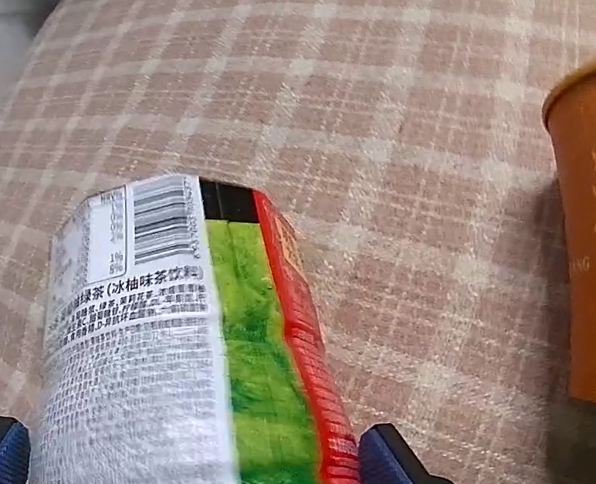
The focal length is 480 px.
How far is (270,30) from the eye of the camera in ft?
0.753

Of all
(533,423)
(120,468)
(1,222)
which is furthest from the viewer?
(1,222)

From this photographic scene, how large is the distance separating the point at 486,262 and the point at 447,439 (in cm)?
6.0

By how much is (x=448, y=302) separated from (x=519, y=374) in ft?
0.115

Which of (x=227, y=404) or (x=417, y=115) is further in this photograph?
(x=417, y=115)

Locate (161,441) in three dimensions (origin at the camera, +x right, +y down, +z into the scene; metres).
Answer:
(-0.025, 0.038, 0.081)

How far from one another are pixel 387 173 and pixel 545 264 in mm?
69

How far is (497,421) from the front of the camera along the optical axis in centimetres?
13.8

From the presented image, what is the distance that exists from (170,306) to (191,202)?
33 mm

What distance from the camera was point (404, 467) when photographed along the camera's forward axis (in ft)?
0.298

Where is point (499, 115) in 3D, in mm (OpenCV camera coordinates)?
(82, -51, 174)

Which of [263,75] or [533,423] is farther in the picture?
[263,75]

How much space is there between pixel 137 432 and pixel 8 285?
0.683ft

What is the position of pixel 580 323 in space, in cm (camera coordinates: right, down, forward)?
(7.9, 1.9, 11.3)

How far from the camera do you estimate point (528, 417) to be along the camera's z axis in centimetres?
13.4

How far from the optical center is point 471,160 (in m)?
0.173

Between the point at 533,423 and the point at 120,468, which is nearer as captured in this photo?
the point at 120,468

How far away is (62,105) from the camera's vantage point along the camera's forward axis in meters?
0.283

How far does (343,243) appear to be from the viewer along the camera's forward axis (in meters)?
0.179

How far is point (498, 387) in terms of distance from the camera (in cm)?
14.2

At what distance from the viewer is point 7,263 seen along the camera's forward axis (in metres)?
0.246

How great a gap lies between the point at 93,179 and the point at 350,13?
0.523 feet

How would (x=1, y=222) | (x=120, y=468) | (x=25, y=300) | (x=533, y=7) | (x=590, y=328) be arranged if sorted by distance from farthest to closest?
(x=1, y=222) → (x=25, y=300) → (x=533, y=7) → (x=590, y=328) → (x=120, y=468)
